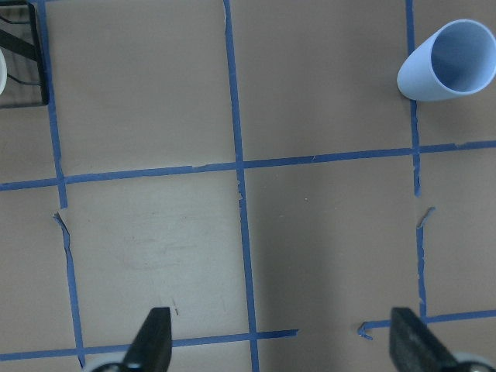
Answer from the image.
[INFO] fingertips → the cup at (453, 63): 42.7 centimeters
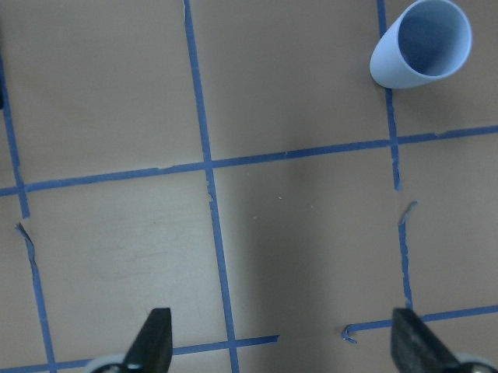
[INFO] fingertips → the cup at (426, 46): 39.0 centimeters
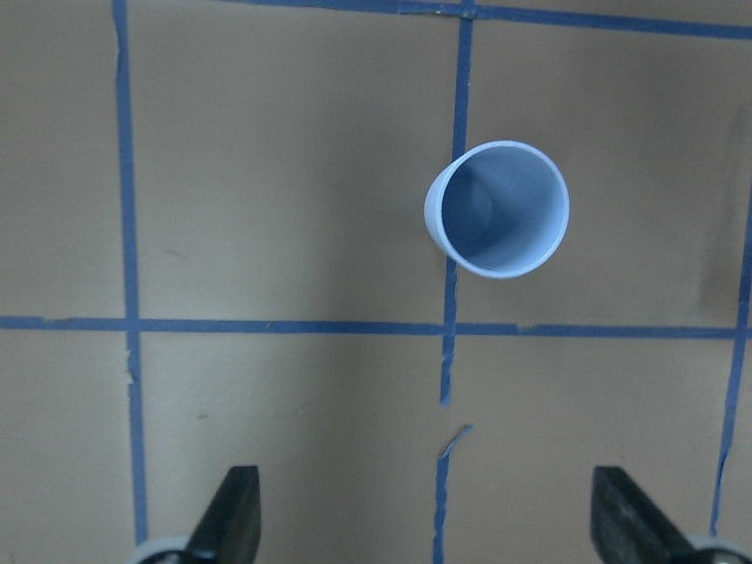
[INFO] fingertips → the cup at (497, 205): 28.2 centimeters
